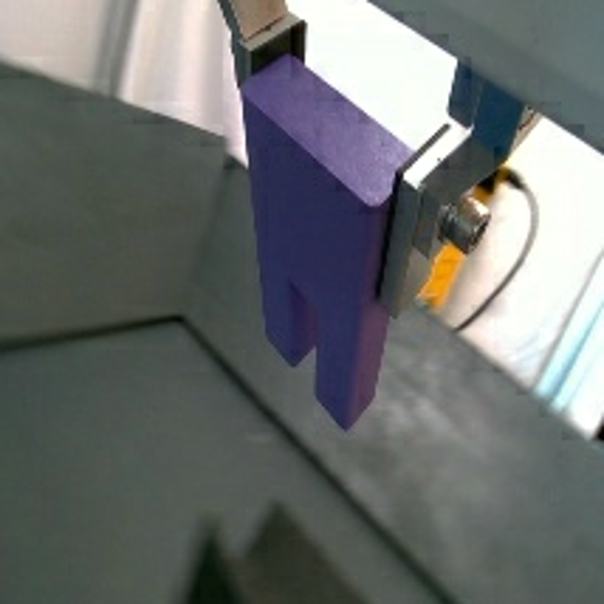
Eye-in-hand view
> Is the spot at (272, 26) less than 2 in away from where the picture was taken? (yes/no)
no
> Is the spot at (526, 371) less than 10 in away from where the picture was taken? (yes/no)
no
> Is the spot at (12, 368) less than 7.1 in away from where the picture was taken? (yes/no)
no
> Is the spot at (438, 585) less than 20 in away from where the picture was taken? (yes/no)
yes
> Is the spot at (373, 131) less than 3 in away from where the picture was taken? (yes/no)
no
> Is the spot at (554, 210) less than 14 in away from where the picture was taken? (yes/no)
no
